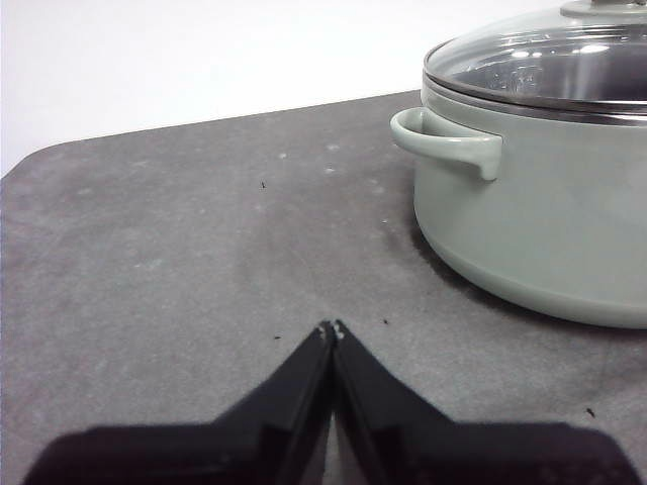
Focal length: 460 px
Query: Please report the distance between the lens and the steamer @ [536, 212]. I need it in cm.
Result: Depth: 24.3 cm.
Query: The point at [334, 414] — depth? I need it in cm.
Result: The point at [334, 414] sits about 12.0 cm away.
Query: What's nearer the camera in this picture, the point at [297, 116] or the point at [374, 259]?
Result: The point at [374, 259] is nearer.
Query: Which of the point at [521, 295] and the point at [331, 236] is the camera farther from?
Result: I'd go with the point at [331, 236].
Query: Can you tell how far the point at [418, 333] is from the camera? I need it in cm.
Result: Around 29.5 cm.
Query: Along the viewing direction, how far away is the point at [289, 437]? I need it in cm.
Result: Maybe 7.3 cm.
Query: Distance from the point at [334, 414] to the steamer @ [536, 212]? I need it in cm.
Result: Around 17.4 cm, point to point.
